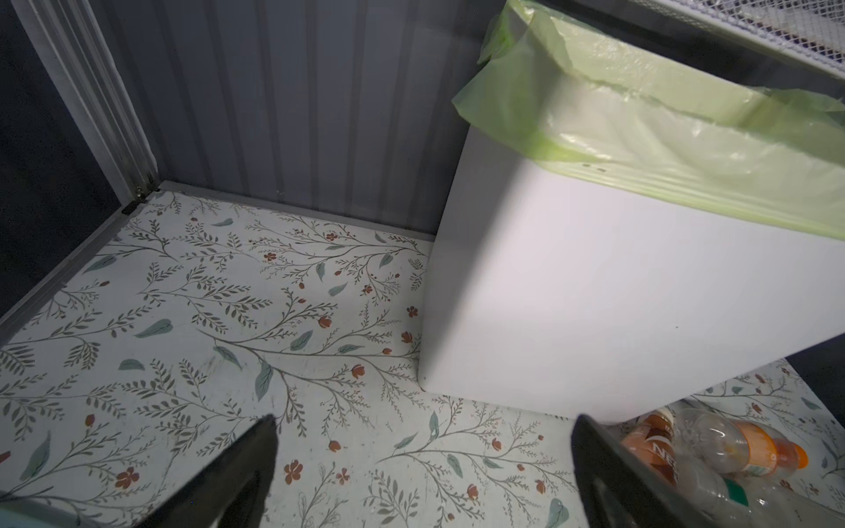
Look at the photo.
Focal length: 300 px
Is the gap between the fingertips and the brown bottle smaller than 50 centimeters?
yep
